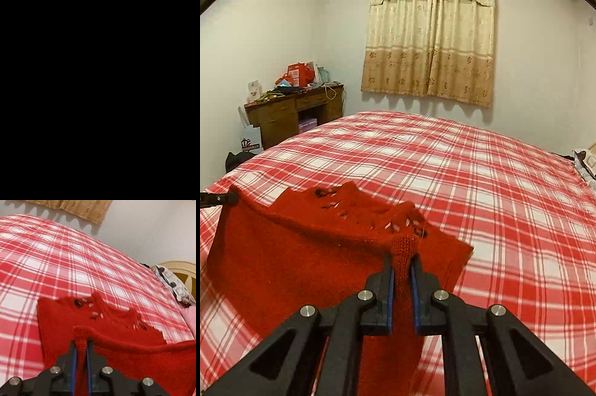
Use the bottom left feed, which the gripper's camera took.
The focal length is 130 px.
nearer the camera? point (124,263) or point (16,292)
Point (16,292) is the nearer one.
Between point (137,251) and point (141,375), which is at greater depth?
Point (137,251) is farther.
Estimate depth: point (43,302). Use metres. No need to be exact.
Approximately 0.23 metres.
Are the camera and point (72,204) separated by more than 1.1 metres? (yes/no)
Yes.
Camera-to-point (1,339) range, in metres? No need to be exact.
Approximately 0.15 metres.
